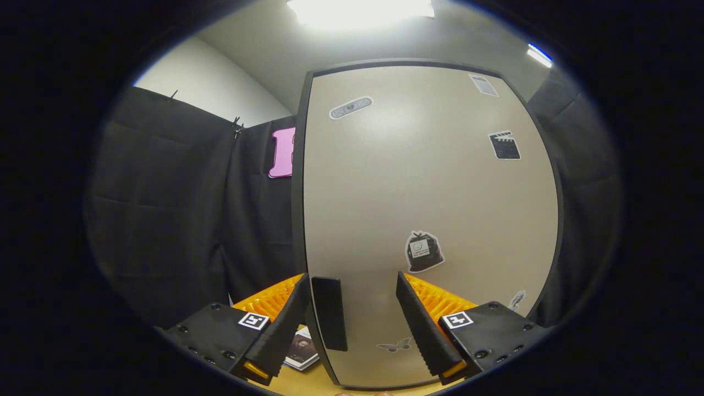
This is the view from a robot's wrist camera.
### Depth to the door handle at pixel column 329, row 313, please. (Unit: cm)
16.8 centimetres.

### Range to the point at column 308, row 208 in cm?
21.2 centimetres.

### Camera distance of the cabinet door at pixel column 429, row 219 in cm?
17.5 centimetres.

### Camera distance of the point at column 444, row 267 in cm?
16.3 centimetres.

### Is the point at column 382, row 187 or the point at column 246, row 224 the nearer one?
The point at column 382, row 187.

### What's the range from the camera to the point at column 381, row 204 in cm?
19.0 centimetres.

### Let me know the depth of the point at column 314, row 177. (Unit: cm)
21.6 centimetres.

